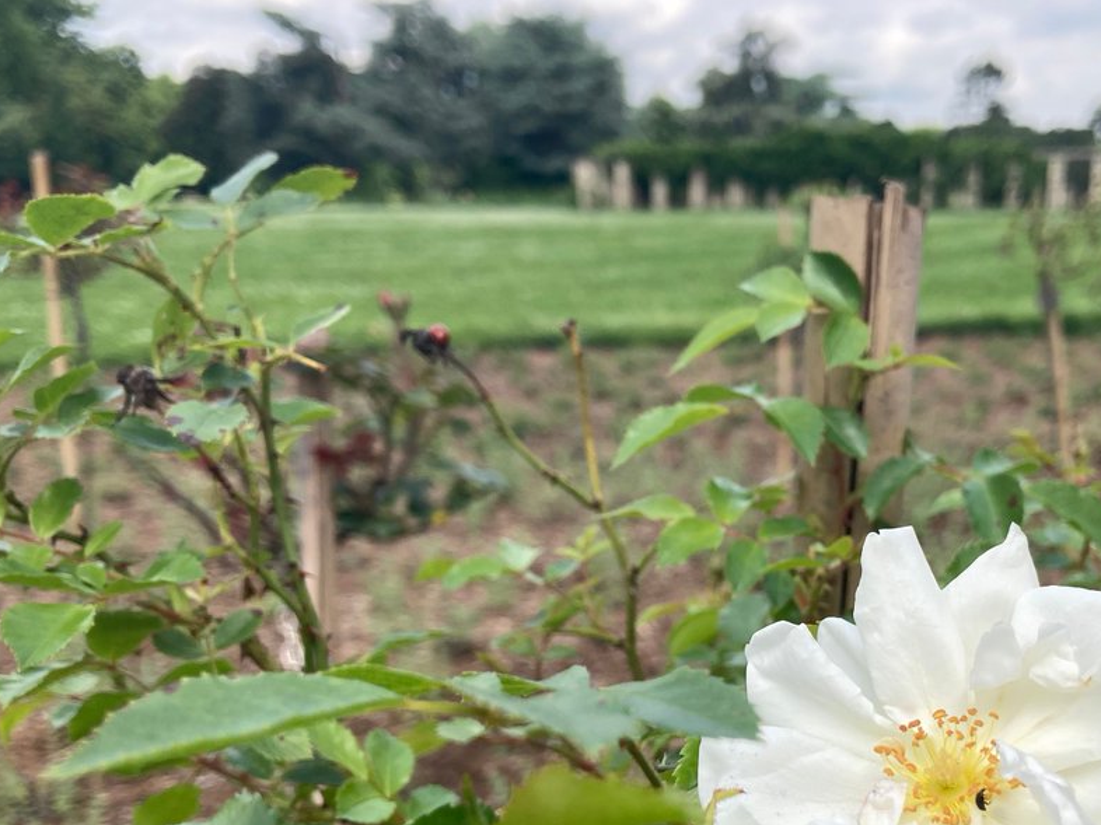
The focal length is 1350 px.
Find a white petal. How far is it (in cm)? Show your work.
Location: (906, 628)
Endpoints: (885, 531), (926, 709)
Span in the image = sqrt((926 - 885)**2 + (709 - 531)**2) = 183 px
Real span ~ 3.2 cm
Distance = focal length * real span / span in the image = 1350 * 3.2 / 183 = 23.6 cm
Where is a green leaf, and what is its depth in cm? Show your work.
Location: (217, 719)
Endpoints: (52, 769), (395, 695)
Span in the image = sqrt((395 - 52)**2 + (769 - 695)**2) = 351 px
Real span ~ 4.5 cm
Distance = focal length * real span / span in the image = 1350 * 4.5 / 351 = 17.3 cm
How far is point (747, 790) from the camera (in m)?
0.226
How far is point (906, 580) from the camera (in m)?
0.239
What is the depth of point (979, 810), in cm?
23.4
